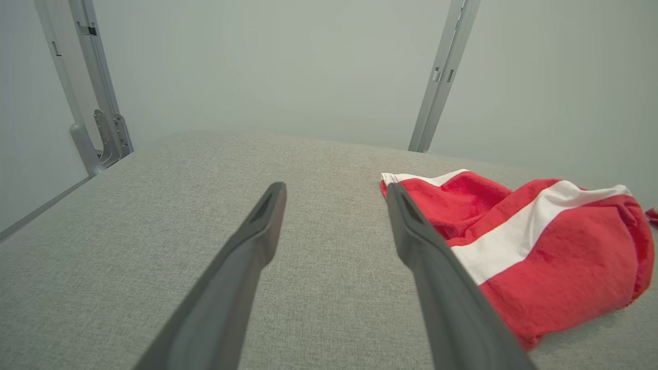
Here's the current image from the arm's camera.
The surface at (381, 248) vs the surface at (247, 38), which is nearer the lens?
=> The surface at (381, 248) is nearer.
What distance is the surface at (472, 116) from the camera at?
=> Its depth is about 655 mm.
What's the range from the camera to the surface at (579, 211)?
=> It's roughly 211 mm from the lens.
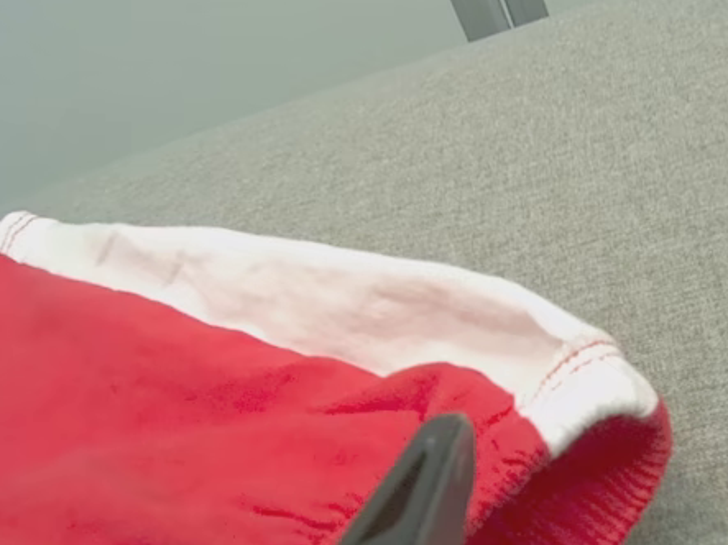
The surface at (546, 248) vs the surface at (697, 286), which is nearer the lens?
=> The surface at (697, 286) is nearer.
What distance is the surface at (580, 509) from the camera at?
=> Its depth is about 140 mm.
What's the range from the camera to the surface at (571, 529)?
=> It's roughly 139 mm from the lens.
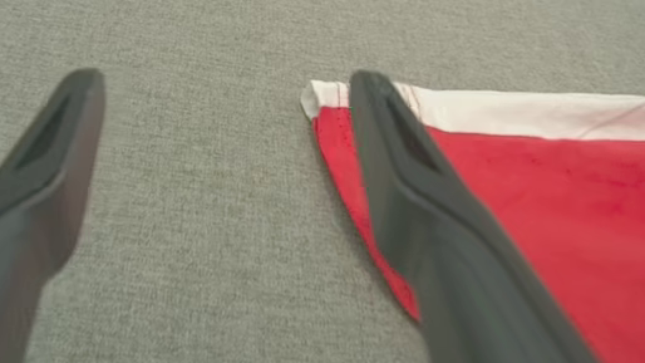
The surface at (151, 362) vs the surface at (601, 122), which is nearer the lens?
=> The surface at (151, 362) is nearer.
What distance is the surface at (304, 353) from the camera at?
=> Its depth is about 199 mm.
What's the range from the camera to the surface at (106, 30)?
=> It's roughly 254 mm from the lens.
